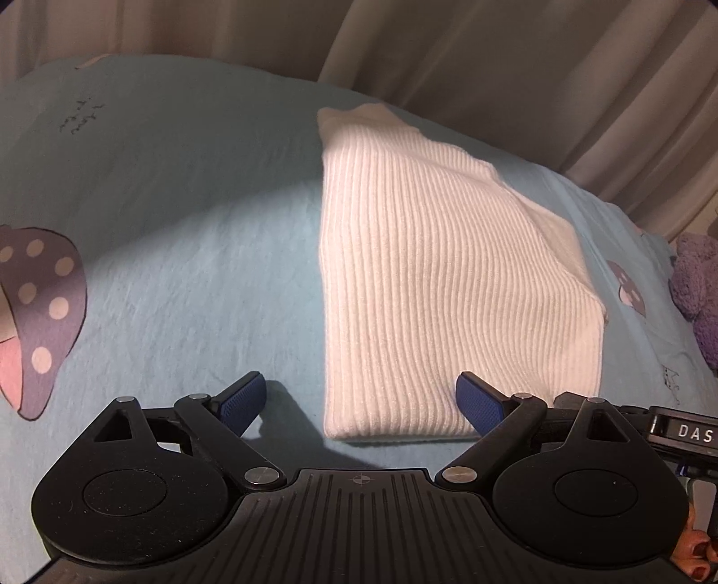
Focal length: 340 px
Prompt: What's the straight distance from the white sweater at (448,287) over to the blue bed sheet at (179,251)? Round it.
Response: About 0.15 m.

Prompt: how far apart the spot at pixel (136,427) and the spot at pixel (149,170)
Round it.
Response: About 0.20 m.

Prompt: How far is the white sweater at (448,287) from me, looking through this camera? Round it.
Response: About 0.16 m.

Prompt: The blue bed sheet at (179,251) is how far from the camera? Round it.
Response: About 0.17 m.

